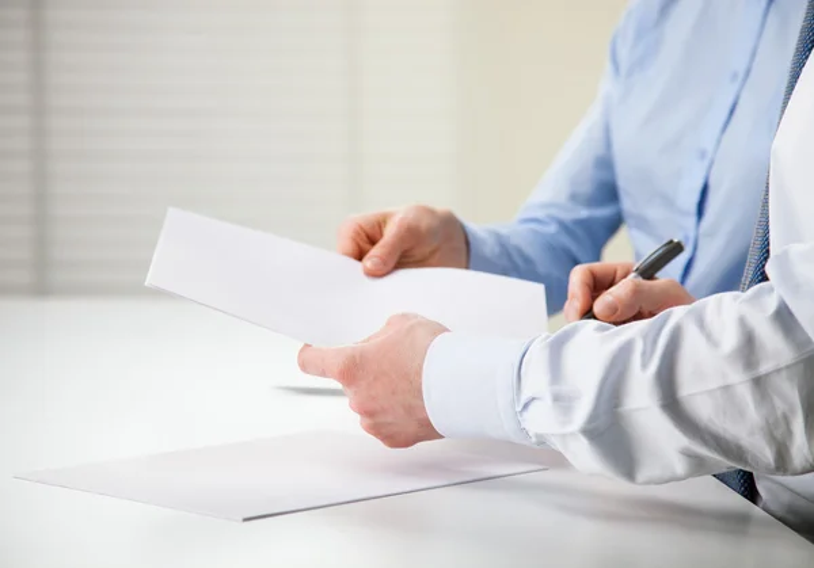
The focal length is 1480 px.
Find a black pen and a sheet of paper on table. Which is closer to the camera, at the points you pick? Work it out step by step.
Black pen: at (650, 266), depth ≈ 124.9 cm
Sheet of paper on table: at (292, 473), depth ≈ 93.2 cm
Compare the depths: 93.2 < 124.9
Answer: sheet of paper on table
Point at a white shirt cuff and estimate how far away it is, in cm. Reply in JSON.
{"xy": [474, 387], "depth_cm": 92.3}
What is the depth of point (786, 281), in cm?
84.5
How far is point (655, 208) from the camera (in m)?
1.515
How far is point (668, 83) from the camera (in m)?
1.494
